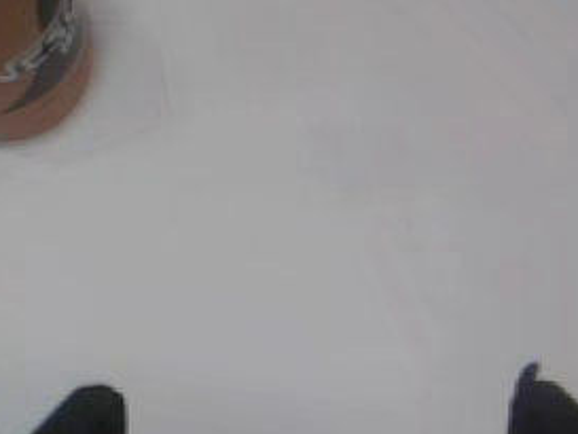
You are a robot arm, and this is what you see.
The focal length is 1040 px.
**The point at (123, 314) closer than 0.2 m to the lens?**
Nope.

**The point at (479, 248) closer than 0.8 m to the lens?**
Yep.

**The point at (246, 416) closer than 0.1 m to the lens?**
Nope.

**The point at (333, 92) closer than 0.2 m to the lens?**
Nope.

**The point at (490, 295) closer than 0.16 m to the lens?**
Nope.

**The point at (142, 263) closer than 0.8 m to the lens?**
Yep.

**What depth does the camera see the point at (485, 280) at? Give it in meters.**
The camera is 0.340 m from the point at (485, 280).

